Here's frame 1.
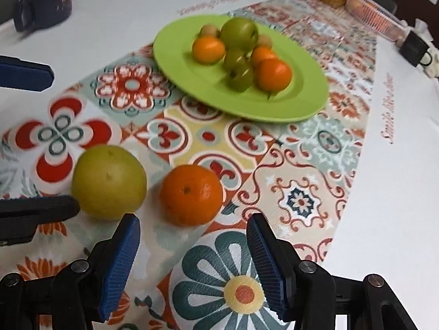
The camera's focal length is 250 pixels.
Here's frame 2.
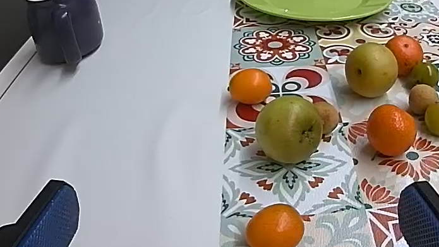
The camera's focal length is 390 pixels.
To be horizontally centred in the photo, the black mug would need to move right.
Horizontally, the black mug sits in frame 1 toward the left.
